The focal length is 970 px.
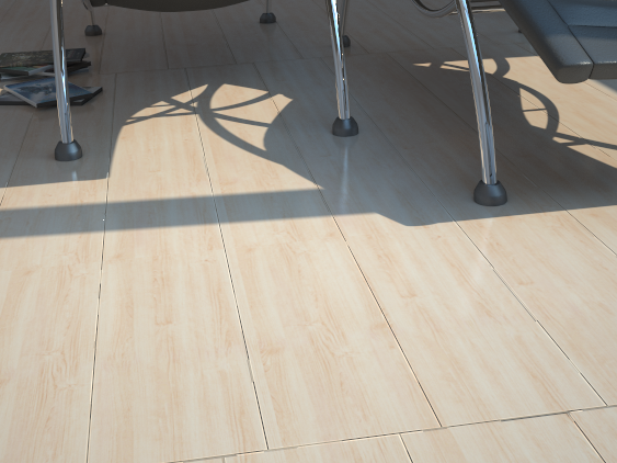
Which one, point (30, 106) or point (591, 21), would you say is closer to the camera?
point (591, 21)

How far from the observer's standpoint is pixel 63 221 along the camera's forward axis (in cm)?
218

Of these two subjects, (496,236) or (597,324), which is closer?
(597,324)

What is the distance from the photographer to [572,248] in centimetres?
195

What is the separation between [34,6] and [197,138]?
8.65 feet

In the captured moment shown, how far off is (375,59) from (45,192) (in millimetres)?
1560

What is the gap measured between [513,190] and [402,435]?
1.01 metres

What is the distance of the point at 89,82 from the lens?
3.38m

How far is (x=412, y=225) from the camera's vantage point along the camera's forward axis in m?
2.08

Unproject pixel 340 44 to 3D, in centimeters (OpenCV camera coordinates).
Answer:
(9, -52, 269)

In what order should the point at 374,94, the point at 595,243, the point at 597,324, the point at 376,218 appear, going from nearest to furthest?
the point at 597,324
the point at 595,243
the point at 376,218
the point at 374,94

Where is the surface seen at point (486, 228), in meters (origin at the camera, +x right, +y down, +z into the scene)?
(0.37, -0.01, 2.05)

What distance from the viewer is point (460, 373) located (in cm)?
153

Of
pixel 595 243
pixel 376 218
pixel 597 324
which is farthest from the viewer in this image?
pixel 376 218

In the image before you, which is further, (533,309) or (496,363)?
(533,309)

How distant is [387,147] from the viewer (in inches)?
102

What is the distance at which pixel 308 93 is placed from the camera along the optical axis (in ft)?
10.2

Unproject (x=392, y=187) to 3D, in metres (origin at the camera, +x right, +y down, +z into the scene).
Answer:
(0.20, -0.11, 2.30)

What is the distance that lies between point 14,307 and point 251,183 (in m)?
0.74

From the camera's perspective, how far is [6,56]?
3553 millimetres

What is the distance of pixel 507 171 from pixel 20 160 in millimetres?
1282

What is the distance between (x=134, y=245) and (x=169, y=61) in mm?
1726

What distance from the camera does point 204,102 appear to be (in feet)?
10.1
